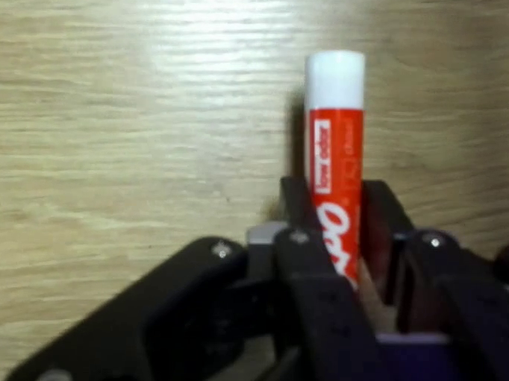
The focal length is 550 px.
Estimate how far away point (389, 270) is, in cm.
14.9
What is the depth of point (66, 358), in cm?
9.2
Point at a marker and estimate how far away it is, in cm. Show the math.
Position in the image: (334, 65)
Edge pixels: (304, 168), (361, 169)
Span in pixels = sqrt((361 - 304)**2 + (169 - 168)**2) = 57 px
Real span ~ 1.7 cm
Depth = focal length * real span / span in pixels = 550 * 1.7 / 57 = 16.4 cm
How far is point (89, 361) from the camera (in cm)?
9.2
